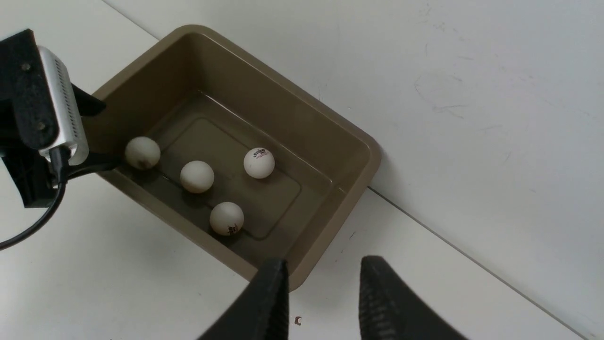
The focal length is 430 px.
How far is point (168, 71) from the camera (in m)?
0.53
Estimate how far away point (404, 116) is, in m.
0.46
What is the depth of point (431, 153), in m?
0.48
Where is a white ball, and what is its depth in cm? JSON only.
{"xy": [196, 173], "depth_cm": 50.4}
